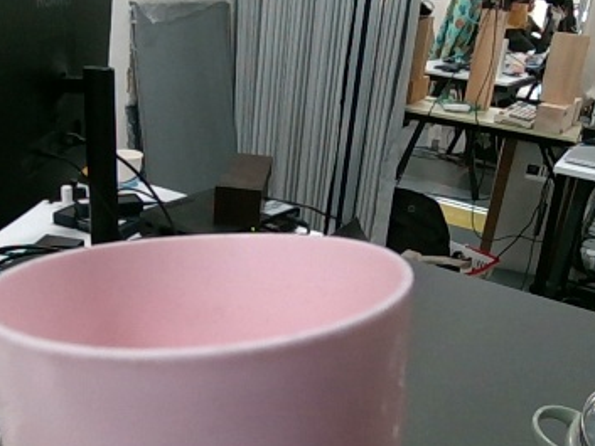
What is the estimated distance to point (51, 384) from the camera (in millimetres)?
87

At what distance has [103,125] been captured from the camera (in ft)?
2.89

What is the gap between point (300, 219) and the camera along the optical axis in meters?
1.23

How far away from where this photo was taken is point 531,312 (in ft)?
3.43

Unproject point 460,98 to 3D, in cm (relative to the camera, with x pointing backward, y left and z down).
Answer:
(-283.2, -69.7, -53.3)

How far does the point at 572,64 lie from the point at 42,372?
2.62m

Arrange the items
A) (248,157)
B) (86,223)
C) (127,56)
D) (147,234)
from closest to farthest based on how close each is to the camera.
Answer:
(147,234) < (86,223) < (248,157) < (127,56)

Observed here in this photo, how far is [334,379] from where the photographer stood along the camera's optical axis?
0.09m

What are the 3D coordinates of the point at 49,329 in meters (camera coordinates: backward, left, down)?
(-0.119, 0.046, 0.020)

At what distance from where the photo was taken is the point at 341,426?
0.09 metres

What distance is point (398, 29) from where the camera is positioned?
2.25 meters

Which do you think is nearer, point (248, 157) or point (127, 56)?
point (248, 157)

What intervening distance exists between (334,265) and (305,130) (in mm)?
2423

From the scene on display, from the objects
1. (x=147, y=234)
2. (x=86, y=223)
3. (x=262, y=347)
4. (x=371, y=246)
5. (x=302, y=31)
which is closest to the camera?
(x=262, y=347)

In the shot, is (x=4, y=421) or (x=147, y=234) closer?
(x=4, y=421)

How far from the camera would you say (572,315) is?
1046 millimetres

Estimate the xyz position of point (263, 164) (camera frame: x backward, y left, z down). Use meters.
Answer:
(-1.269, 0.066, -0.114)

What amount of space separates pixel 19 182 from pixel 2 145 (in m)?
0.07

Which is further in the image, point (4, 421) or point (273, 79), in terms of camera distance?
point (273, 79)

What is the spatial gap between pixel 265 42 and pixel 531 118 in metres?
1.05

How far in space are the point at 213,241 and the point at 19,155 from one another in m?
0.75

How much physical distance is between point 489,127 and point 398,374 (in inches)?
98.74

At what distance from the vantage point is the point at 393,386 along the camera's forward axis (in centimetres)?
10.4
